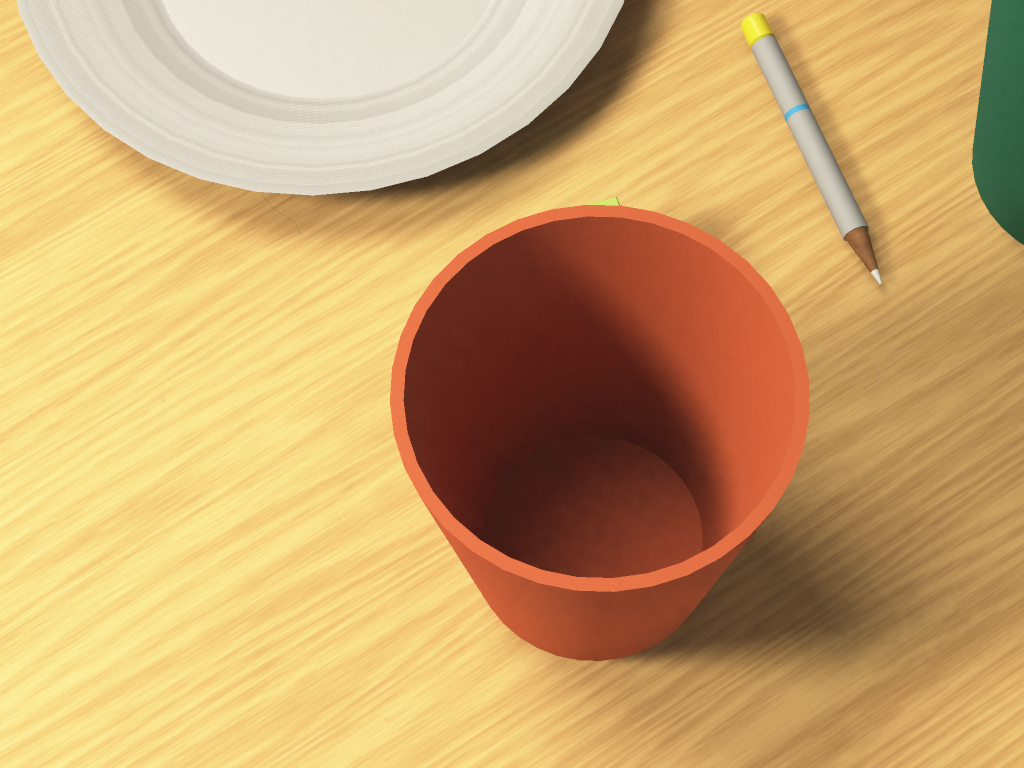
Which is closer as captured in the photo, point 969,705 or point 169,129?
point 969,705

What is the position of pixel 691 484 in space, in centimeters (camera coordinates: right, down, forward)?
(4.7, 2.6, 54.0)

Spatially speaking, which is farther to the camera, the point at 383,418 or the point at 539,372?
the point at 383,418

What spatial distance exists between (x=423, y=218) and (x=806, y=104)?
0.373ft

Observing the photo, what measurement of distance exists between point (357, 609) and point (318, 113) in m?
0.146

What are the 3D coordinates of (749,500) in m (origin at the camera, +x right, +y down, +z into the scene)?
(0.055, 0.027, 0.478)

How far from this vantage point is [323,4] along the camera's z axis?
23.82 inches

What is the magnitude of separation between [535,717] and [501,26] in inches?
7.97

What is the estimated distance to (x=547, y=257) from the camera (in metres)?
0.475

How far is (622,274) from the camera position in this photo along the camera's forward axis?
48.3cm

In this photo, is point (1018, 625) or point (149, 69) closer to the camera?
point (1018, 625)

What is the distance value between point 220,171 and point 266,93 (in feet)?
0.123

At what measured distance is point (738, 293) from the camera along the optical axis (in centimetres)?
46.3

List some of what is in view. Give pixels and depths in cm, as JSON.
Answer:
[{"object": "cup", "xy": [598, 420], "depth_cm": 54.3}]

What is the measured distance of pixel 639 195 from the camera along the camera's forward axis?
1.912 ft

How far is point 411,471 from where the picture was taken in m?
0.440

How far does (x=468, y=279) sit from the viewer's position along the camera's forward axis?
0.465 metres

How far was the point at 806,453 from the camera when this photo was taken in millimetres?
551
